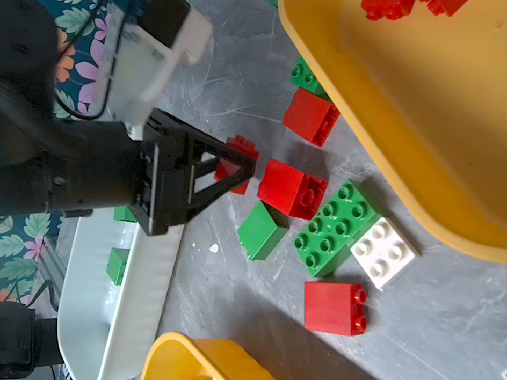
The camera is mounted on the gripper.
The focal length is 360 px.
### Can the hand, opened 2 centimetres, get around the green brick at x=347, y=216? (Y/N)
N.

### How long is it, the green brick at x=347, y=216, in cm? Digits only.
6.2

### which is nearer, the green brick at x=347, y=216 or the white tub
green brick

